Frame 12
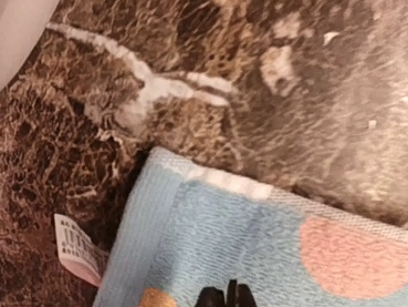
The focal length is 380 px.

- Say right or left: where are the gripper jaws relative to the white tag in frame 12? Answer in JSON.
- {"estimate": "right"}
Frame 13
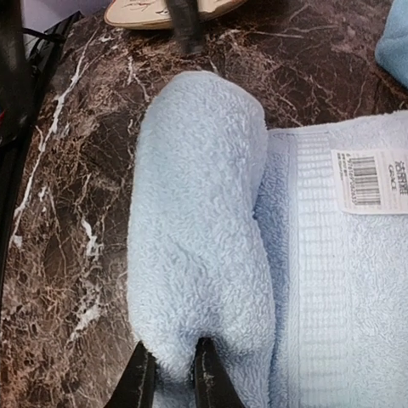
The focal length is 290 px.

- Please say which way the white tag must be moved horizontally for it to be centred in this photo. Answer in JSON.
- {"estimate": "left"}
